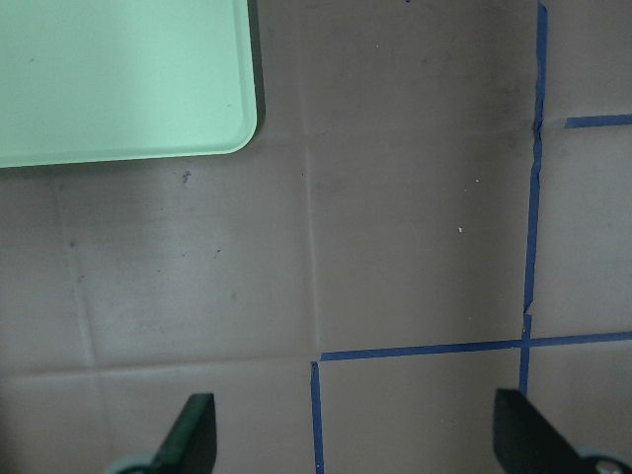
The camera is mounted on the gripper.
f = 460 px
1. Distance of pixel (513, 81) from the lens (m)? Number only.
0.44
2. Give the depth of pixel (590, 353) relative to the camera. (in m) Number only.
0.52
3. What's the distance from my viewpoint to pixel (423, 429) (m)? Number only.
0.53
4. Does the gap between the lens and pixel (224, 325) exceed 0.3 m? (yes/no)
yes
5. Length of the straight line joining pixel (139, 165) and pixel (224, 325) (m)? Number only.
0.19
